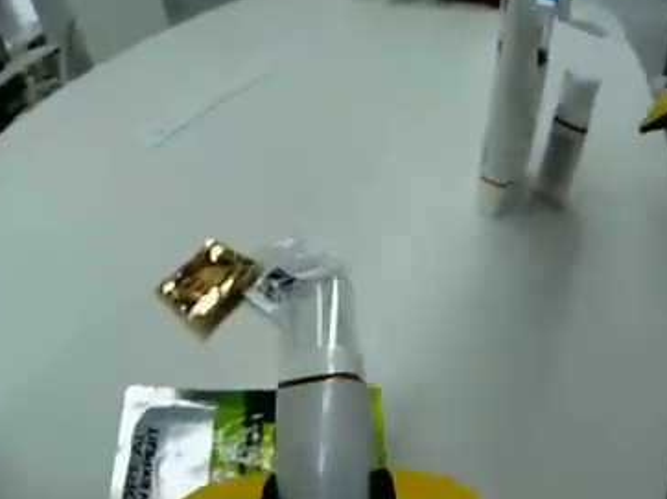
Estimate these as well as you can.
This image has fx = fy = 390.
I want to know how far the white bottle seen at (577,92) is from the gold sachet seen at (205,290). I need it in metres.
About 0.311 m, straight-line.
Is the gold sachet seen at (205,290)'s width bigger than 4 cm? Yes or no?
Yes
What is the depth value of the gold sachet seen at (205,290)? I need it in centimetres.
The gold sachet seen at (205,290) sits about 27.9 cm away.
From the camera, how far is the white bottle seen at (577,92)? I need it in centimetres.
About 19.8 cm from the camera.
